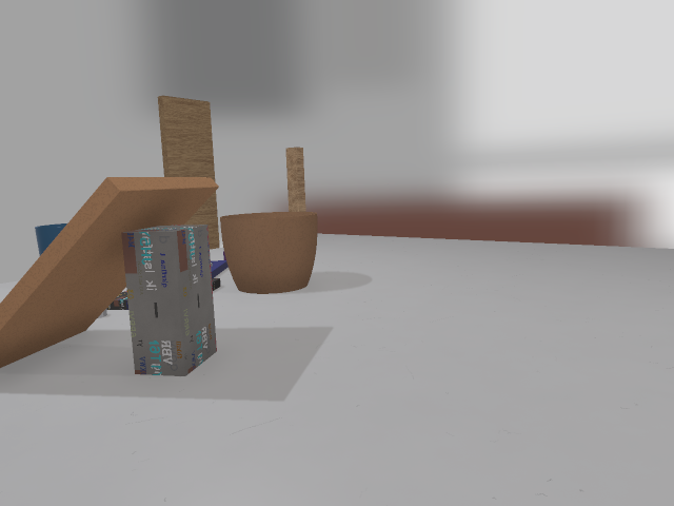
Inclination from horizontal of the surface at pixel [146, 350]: 90°
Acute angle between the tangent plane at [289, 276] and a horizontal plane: 73°
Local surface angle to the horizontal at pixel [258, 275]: 74°
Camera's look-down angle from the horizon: 8°
